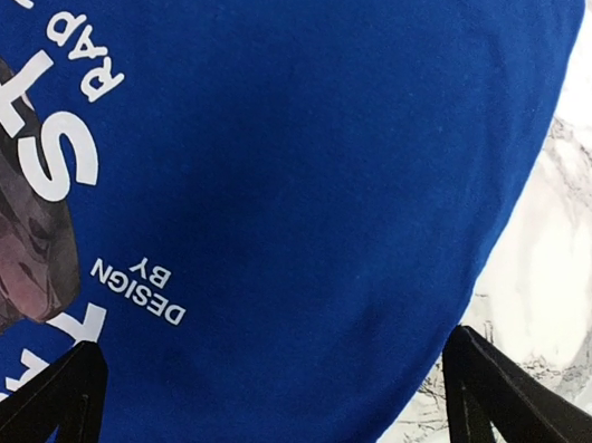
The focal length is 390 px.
**Is the gripper to the left of the blue t-shirt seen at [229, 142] in the image?
(a) Yes
(b) No**
(b)

**How far does the camera sit from the blue t-shirt?
(a) 3.5 inches
(b) 5.0 inches
(c) 2.4 inches
(d) 7.2 inches**
(b)

